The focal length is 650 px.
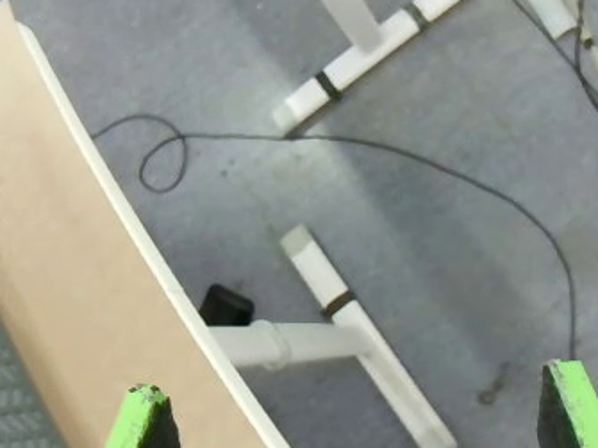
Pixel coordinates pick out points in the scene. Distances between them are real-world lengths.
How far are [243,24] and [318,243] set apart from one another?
532 millimetres

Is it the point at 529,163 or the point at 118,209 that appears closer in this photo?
the point at 118,209

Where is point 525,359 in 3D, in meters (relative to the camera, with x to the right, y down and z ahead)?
(0.397, 0.240, 1.081)

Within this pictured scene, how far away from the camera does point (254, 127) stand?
4.436 ft

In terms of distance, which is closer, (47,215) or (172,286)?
(172,286)

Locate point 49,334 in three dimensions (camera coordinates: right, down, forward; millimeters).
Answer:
(-154, 66, 374)

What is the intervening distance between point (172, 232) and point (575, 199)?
825mm

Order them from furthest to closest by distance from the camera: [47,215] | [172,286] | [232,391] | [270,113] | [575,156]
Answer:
[270,113] → [575,156] → [47,215] → [172,286] → [232,391]

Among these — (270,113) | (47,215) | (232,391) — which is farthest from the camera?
(270,113)

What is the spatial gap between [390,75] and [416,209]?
0.910 ft

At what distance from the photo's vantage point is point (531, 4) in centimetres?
117.4

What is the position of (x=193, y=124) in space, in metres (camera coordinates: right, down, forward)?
(-0.234, -0.219, 1.409)

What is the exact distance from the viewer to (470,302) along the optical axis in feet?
3.72

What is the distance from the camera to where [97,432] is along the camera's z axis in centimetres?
35.2

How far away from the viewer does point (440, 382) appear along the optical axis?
44.53 inches

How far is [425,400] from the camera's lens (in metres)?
1.11

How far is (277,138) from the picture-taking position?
1327mm

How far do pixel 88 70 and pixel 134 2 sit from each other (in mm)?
204

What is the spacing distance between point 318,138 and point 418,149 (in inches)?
8.10

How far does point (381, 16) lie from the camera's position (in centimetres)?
128.9

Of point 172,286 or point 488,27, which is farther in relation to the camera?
point 488,27

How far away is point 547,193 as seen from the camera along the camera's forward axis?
1.11 metres

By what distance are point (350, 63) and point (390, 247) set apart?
1.230ft
